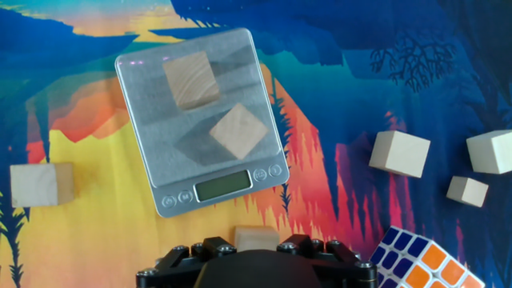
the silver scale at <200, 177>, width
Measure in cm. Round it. 10 centimeters
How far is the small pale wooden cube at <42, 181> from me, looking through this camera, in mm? 245 millimeters
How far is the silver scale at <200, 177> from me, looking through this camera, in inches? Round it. 11 inches
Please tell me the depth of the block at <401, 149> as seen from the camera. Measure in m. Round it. 0.28 meters
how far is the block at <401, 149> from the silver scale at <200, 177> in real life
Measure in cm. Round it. 16 centimeters
